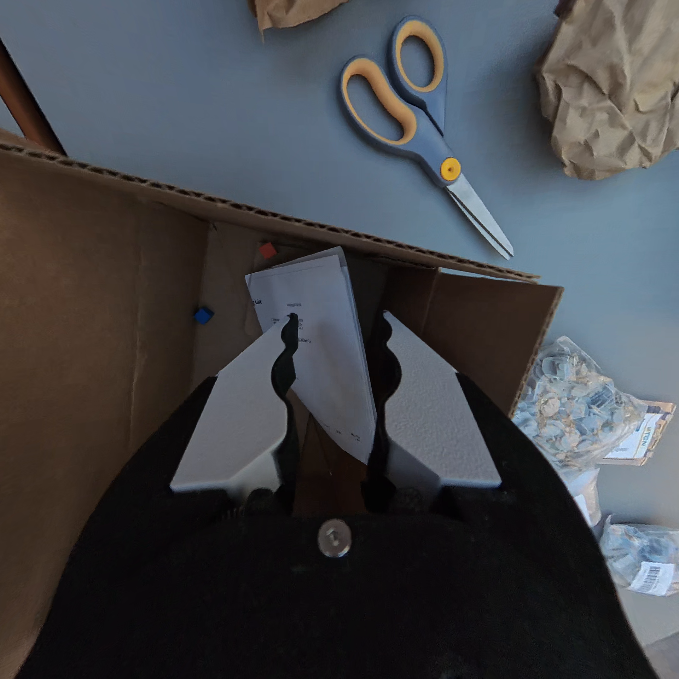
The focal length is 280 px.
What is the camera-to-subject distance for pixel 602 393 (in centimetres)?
27.7

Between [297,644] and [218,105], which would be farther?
[218,105]

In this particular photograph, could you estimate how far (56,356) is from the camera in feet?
0.34

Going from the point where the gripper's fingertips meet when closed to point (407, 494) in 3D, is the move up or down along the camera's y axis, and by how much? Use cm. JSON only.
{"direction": "down", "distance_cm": 4.6}

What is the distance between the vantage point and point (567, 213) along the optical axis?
0.26m

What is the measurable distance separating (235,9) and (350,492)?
14.88 inches

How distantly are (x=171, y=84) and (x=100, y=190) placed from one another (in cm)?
16.8

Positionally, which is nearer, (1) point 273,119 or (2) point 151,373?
(2) point 151,373

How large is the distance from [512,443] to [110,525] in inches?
3.55

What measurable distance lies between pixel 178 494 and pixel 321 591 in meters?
0.04

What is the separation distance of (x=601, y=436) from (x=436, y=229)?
0.26 meters

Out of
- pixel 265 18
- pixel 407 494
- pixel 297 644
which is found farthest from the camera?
pixel 265 18

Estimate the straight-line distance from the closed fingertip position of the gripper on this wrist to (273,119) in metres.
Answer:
0.18

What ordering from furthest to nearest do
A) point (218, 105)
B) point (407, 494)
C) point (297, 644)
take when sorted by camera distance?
point (218, 105) → point (407, 494) → point (297, 644)

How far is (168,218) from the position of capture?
16.0cm

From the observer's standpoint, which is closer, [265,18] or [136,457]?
[136,457]

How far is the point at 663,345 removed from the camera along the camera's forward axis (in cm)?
31.5

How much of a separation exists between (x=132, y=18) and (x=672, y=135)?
1.254ft

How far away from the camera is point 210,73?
207mm

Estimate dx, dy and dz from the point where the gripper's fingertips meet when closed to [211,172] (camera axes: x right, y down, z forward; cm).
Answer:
(-9.9, -11.8, 7.1)

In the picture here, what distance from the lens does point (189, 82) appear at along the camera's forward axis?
8.16 inches

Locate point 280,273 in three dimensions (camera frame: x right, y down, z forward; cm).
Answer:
(-4.0, -4.5, 19.3)

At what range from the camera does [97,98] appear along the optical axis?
204 millimetres

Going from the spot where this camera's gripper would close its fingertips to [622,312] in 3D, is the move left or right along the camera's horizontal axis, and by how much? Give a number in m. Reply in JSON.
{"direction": "right", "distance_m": 0.298}

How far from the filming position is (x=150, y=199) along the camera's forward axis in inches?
5.07

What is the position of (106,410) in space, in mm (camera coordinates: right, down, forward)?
(-115, 35, 141)

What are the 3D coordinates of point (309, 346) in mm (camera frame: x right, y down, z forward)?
(-19, 4, 185)
